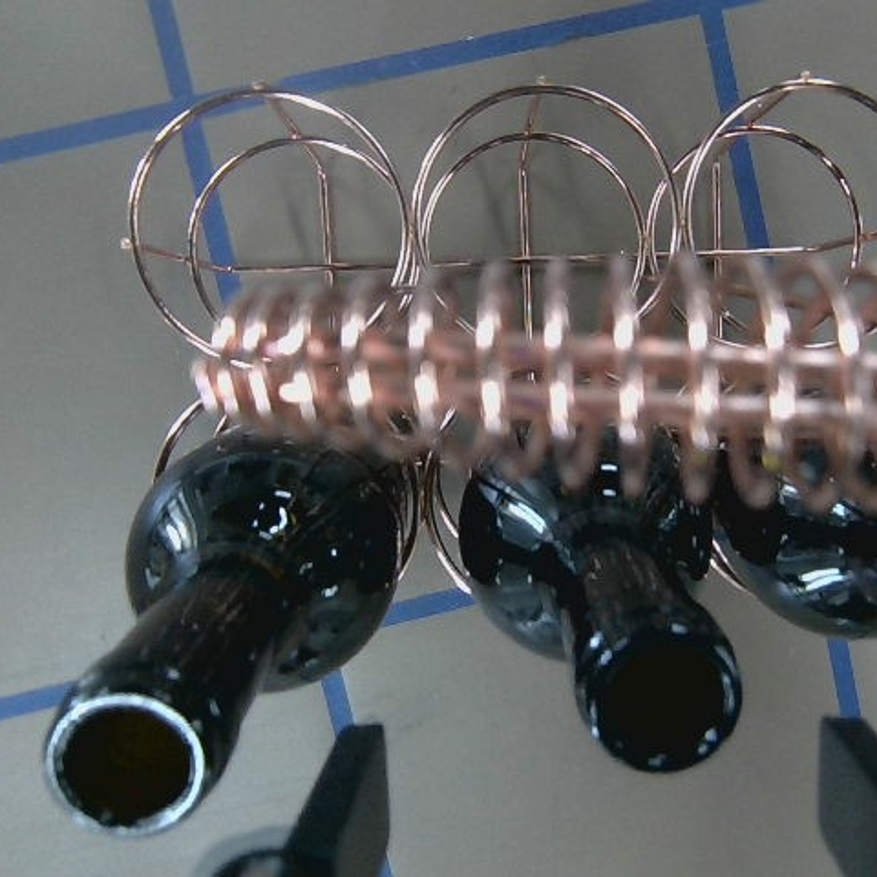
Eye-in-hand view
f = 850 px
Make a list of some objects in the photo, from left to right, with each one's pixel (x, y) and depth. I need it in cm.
1. dark glass bottle: [253, 565], 18.8 cm
2. dark glass bottle: [596, 576], 17.1 cm

